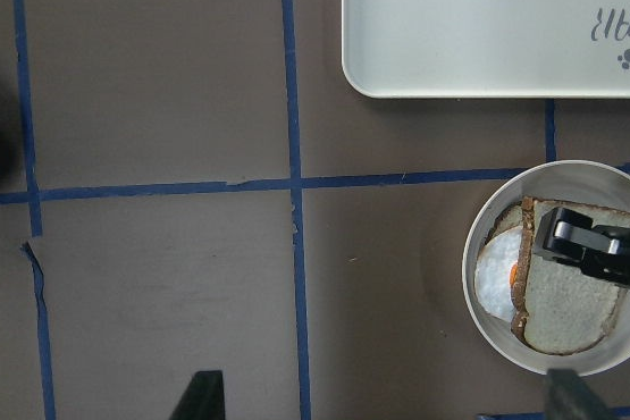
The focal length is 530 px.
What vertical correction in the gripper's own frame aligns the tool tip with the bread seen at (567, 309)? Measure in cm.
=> down by 8
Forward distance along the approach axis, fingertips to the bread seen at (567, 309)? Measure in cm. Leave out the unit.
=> 30
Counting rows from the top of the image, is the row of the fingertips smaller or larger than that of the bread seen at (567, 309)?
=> larger
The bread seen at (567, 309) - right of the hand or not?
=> yes
